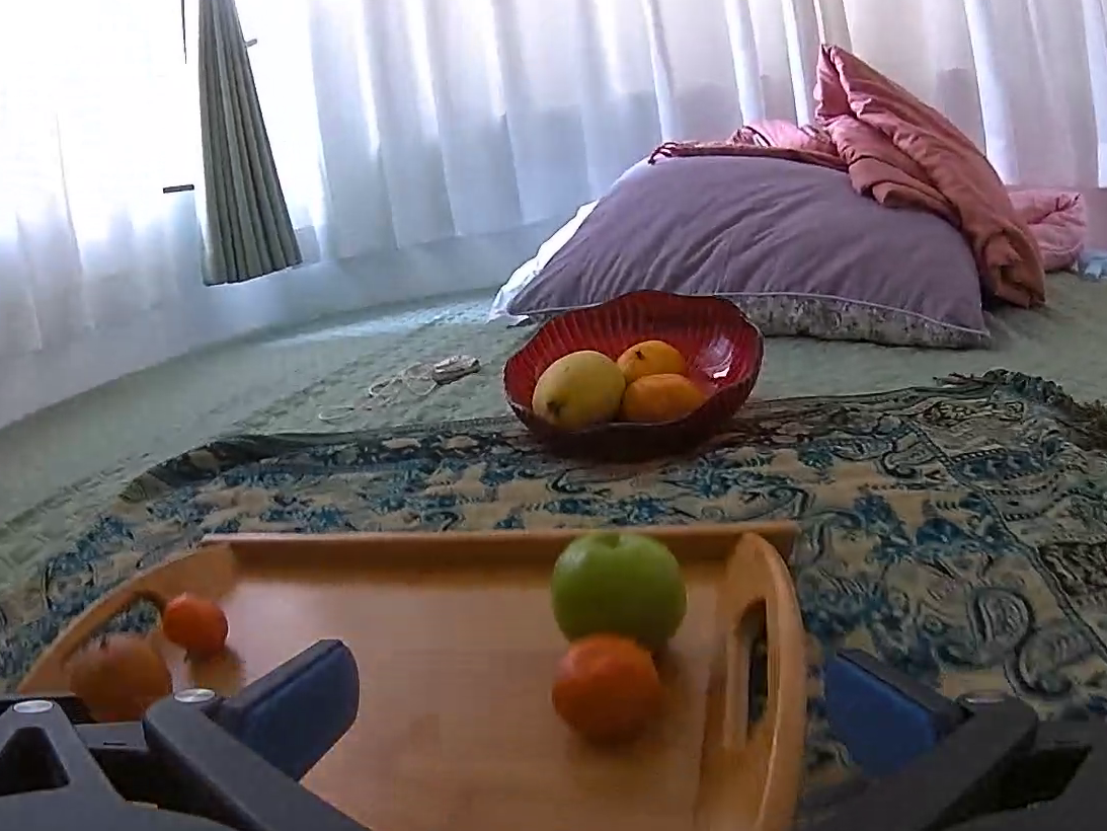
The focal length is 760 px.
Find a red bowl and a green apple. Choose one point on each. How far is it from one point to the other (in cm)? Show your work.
Red bowl: pixel (723, 349), depth ≈ 62.7 cm
Green apple: pixel (611, 582), depth ≈ 30.2 cm
Difference across the image ≈ 17.7 cm
Depth difference = 62.7 − 30.2 = 32.5 cm
Total distance = √(difference across the image² + depth difference²) = √(17.7² + 32.5²) = 37.0 cm
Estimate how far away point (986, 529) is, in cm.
38.2
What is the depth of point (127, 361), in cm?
145.6
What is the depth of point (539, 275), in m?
1.118
